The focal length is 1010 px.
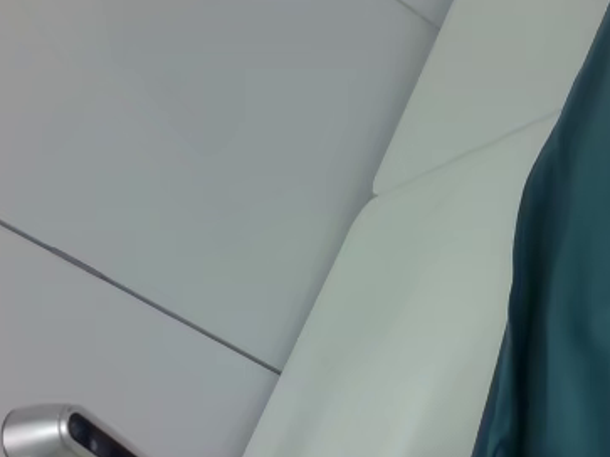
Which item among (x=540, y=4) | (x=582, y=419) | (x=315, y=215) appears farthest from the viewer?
(x=315, y=215)

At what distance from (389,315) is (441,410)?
16.7 centimetres

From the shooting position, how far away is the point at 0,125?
0.886 m

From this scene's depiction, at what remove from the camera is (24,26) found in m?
0.903

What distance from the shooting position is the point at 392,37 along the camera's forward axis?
3.376 ft

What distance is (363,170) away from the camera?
1.000 meters

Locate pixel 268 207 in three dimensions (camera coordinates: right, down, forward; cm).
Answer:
(-3.5, -2.0, 96.2)

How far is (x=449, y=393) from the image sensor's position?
604 millimetres

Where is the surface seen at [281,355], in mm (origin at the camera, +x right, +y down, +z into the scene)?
(-22, 119, 946)

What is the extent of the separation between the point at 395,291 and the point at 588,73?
23.0cm

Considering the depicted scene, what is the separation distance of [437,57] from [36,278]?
427 millimetres

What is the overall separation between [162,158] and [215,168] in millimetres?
51

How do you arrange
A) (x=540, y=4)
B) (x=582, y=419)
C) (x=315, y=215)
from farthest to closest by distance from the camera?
1. (x=315, y=215)
2. (x=540, y=4)
3. (x=582, y=419)

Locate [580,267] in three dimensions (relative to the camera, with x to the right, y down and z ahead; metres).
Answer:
(0.144, 0.021, 0.530)

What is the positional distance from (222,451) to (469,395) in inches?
15.53

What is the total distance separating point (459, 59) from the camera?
924mm

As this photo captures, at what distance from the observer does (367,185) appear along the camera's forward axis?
99.8cm

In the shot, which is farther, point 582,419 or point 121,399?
point 121,399

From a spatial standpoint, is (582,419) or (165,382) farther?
(165,382)

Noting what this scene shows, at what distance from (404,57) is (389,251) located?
0.275 m

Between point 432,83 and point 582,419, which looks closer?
point 582,419

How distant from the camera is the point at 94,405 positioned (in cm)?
88.6

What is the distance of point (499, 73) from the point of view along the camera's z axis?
31.96 inches
